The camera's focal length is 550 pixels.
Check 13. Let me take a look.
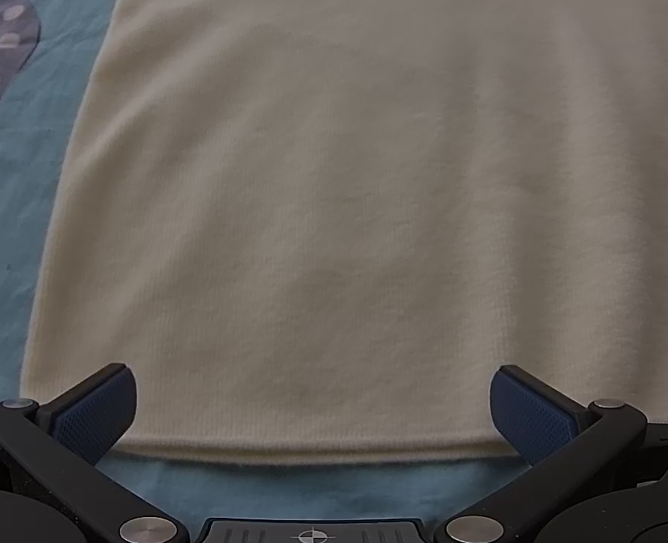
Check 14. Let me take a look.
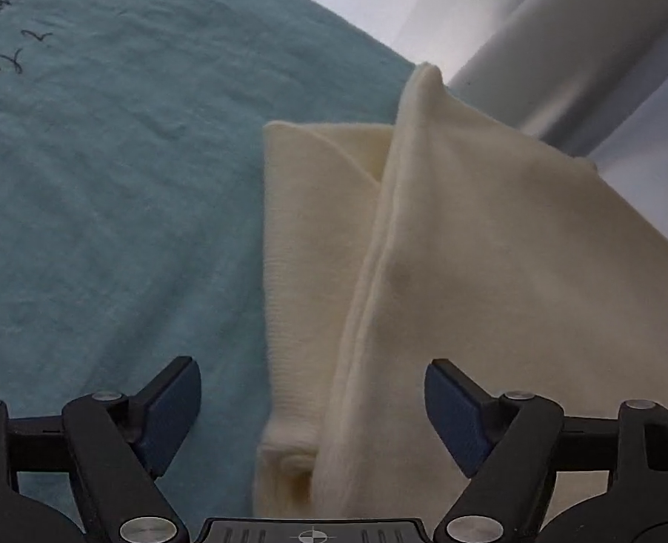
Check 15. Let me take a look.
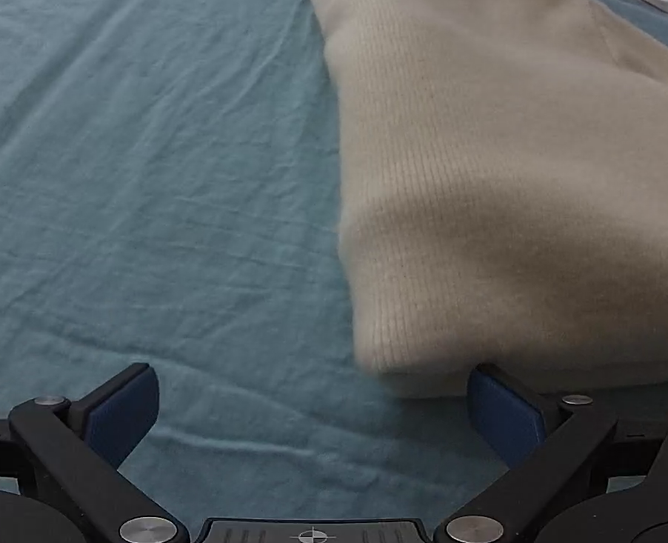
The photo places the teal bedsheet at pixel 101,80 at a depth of 24.4 cm.
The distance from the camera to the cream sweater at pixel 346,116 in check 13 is 25.3 cm.
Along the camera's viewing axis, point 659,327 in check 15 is 15.7 cm out.
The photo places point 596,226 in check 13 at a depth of 22.5 cm.
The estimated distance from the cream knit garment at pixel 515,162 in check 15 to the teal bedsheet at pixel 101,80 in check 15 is 19.6 cm.
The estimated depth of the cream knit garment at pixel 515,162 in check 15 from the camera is 16.9 cm.
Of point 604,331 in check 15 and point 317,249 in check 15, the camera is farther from point 317,249 in check 15.
